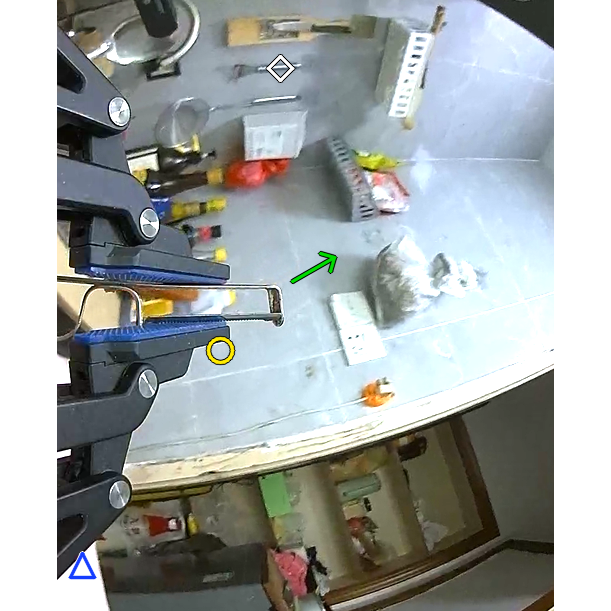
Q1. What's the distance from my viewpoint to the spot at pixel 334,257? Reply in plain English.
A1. Maybe 91.0 cm.

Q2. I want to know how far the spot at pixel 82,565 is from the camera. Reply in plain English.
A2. Close to 27.2 cm.

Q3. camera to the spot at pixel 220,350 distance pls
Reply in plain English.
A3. The camera is 77.7 cm from the spot at pixel 220,350.

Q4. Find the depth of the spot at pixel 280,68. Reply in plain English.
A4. The depth is 74.0 cm.

